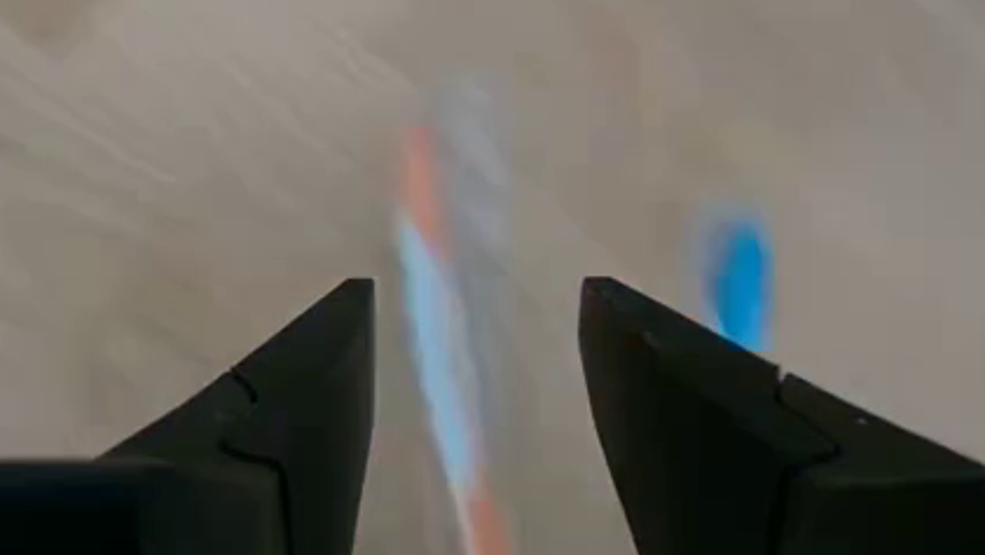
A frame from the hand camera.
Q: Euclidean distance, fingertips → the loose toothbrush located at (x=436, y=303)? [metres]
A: about 0.074 m
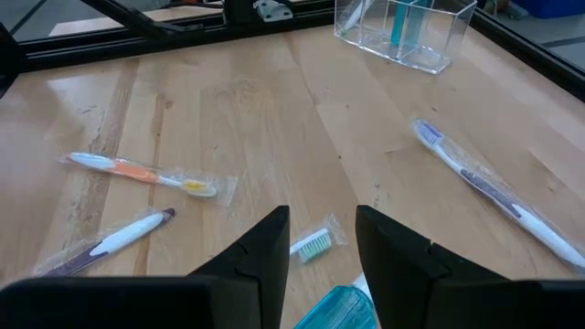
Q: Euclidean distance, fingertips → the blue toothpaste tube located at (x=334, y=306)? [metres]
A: about 0.114 m
